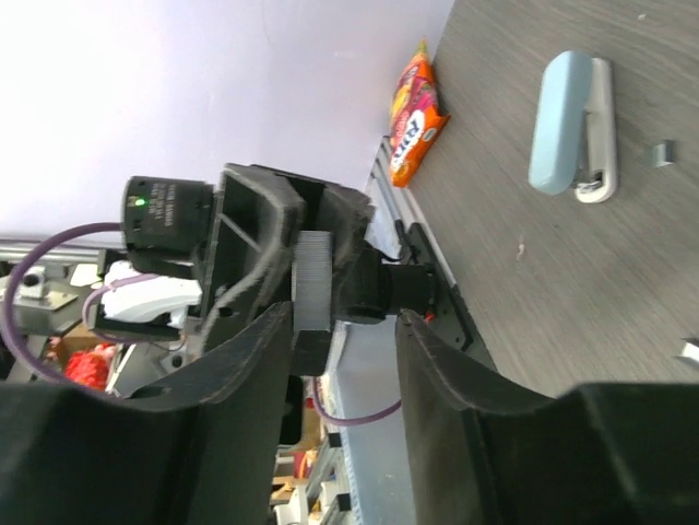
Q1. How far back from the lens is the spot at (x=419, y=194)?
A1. Approximately 0.588 meters.

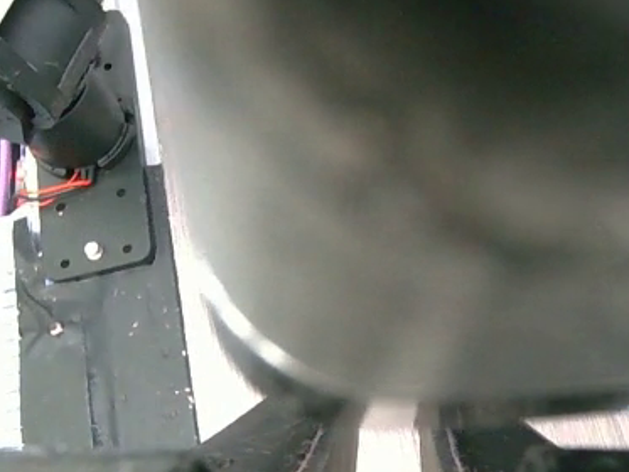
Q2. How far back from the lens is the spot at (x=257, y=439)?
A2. Approximately 0.084 meters.

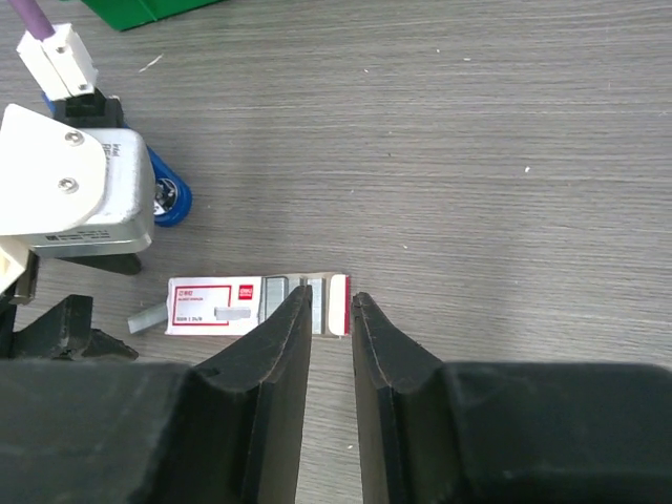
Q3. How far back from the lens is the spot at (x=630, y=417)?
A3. Approximately 0.032 meters.

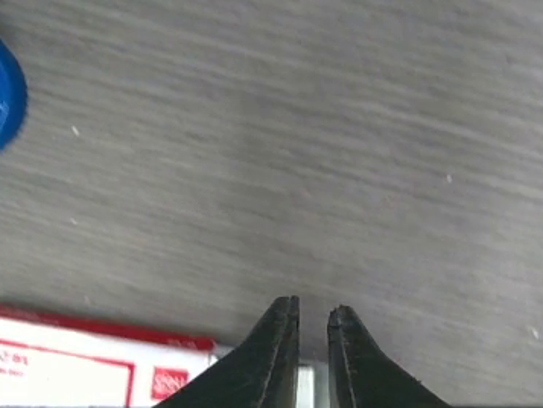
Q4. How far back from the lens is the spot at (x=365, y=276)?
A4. Approximately 0.171 meters.

